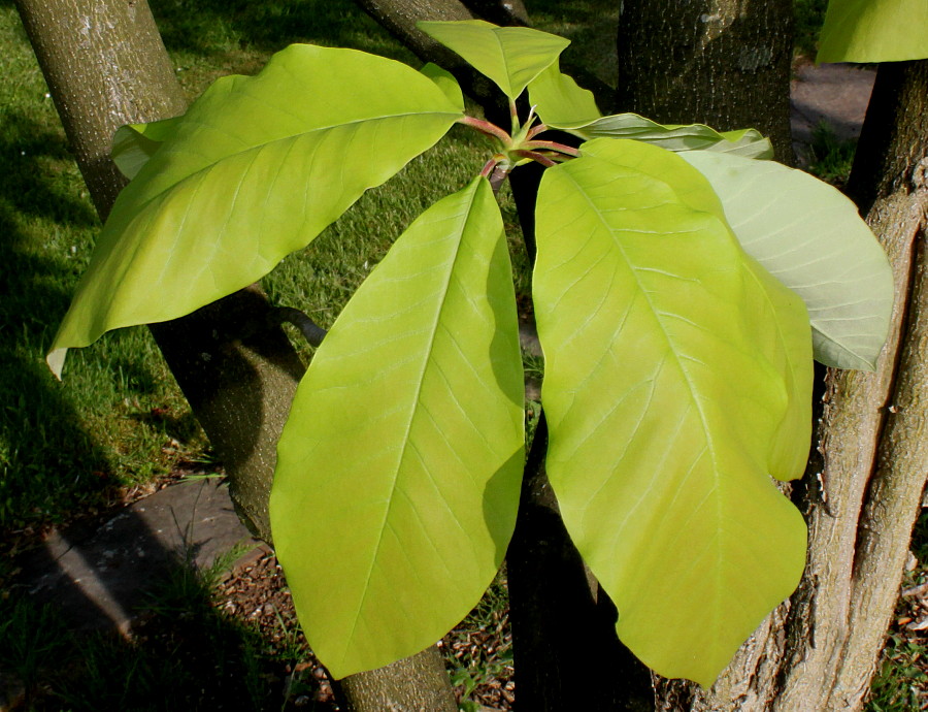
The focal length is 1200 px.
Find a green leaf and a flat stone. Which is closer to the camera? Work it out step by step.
Green leaf: pixel (669, 403), depth ≈ 62.0 cm
Flat stone: pixel (131, 552), depth ≈ 193.9 cm
Comparison: 62.0 < 193.9
Closer: green leaf
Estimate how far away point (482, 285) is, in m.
0.659
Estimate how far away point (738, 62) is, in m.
0.951
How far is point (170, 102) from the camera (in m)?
1.032
